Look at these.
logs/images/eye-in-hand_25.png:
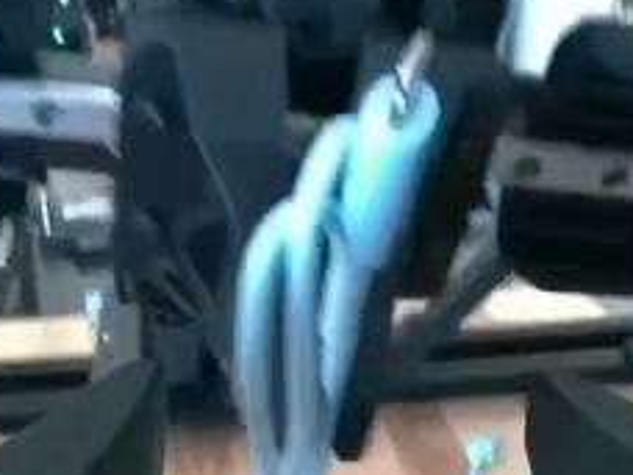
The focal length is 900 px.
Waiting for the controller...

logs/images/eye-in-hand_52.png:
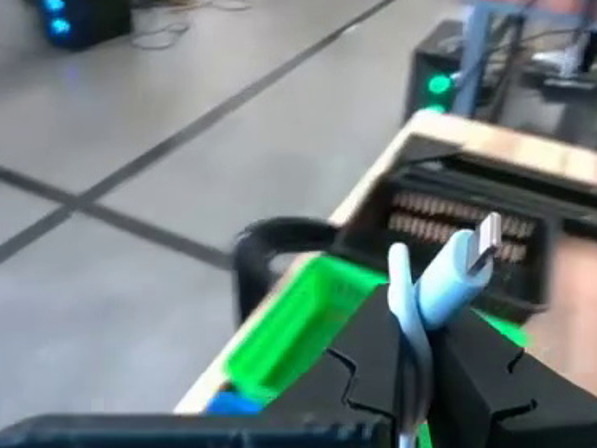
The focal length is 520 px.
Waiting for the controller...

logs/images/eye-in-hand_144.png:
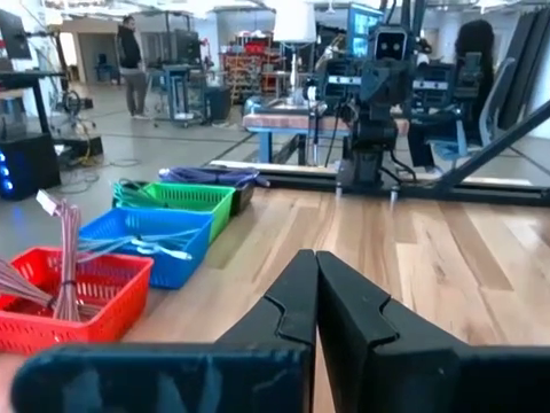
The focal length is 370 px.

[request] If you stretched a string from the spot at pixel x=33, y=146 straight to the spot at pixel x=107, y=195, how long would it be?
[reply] 798 millimetres
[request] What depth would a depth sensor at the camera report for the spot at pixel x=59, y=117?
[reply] 4396 millimetres
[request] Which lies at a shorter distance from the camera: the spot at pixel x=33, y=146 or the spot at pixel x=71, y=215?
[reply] the spot at pixel x=71, y=215
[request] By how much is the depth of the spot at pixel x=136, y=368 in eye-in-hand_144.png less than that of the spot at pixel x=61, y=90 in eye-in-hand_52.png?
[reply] 2827 millimetres
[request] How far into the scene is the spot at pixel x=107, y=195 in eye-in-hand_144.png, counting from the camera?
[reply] 3248 millimetres
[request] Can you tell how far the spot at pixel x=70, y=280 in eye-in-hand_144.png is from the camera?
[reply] 365 millimetres
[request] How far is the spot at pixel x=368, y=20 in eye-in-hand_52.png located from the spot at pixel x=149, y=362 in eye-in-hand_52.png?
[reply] 3165 millimetres
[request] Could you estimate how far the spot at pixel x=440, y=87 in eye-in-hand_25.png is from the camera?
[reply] 163 millimetres
